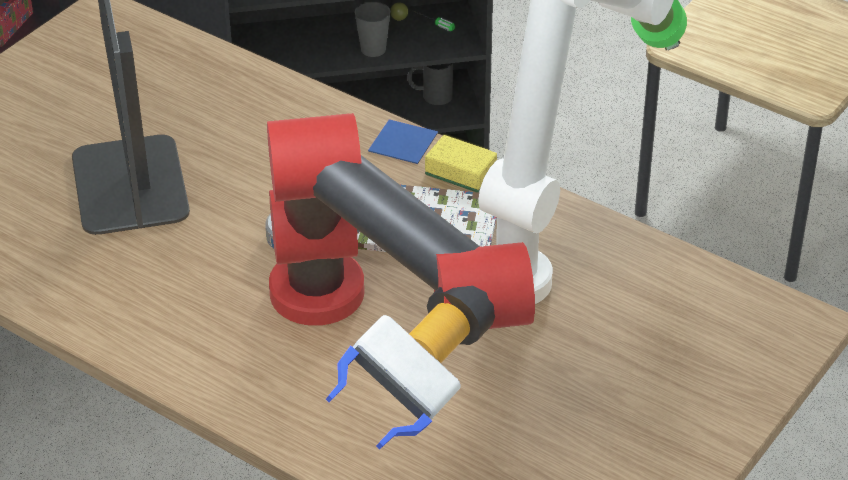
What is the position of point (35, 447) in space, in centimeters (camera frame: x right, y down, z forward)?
(-78.1, 41.7, 385.6)

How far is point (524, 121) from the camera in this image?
270.1 centimetres

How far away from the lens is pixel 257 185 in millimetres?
3085

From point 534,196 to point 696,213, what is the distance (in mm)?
1709

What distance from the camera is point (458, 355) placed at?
9.175 feet

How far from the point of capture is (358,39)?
4223 mm

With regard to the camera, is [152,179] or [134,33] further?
[134,33]

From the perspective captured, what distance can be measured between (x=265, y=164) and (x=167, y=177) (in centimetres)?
16.1

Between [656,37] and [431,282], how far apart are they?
2.257 feet

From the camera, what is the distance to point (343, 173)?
8.357 ft

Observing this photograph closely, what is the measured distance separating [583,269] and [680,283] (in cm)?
14.9

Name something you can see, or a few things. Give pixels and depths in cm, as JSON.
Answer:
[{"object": "monitor", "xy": [108, 161], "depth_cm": 311.6}]

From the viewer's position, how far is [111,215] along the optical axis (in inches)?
118.74

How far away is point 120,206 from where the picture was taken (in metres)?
3.032

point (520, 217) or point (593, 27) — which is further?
point (593, 27)

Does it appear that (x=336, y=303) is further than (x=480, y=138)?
No

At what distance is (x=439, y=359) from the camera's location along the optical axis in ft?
7.943

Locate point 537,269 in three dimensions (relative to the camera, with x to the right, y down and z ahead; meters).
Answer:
(0.170, 0.044, 2.882)
